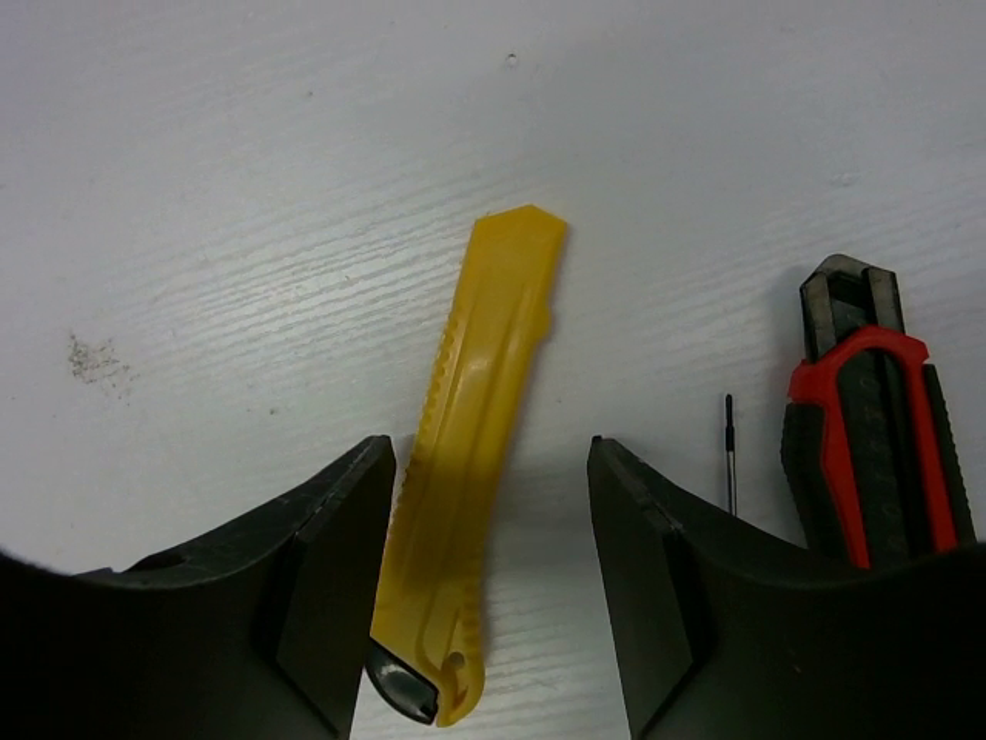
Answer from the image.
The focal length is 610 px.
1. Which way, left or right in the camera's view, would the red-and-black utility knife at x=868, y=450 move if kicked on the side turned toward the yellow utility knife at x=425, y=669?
right
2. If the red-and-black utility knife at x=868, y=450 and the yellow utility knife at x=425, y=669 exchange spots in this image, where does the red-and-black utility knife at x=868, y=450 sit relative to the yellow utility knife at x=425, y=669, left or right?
left
